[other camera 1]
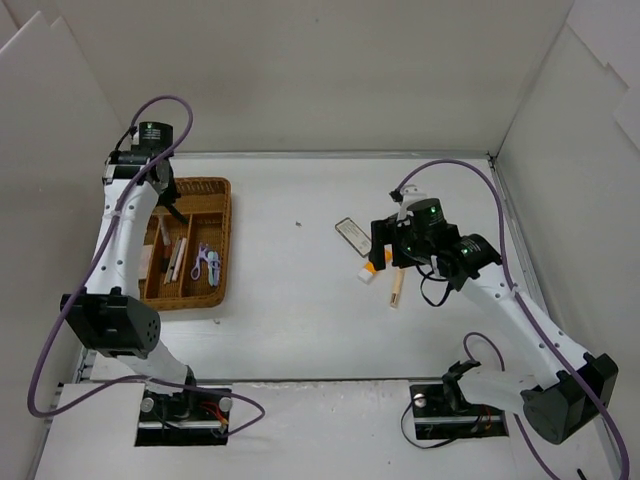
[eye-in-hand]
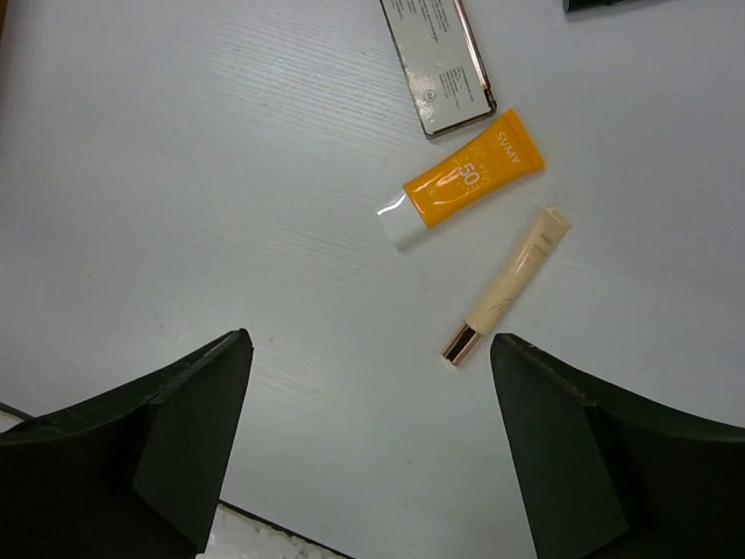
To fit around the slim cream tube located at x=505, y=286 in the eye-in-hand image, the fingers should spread 1.9 cm.
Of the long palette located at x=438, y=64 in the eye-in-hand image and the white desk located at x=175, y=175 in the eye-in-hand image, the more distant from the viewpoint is the white desk.
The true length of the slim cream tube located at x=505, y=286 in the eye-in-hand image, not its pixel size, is 12.5 cm.
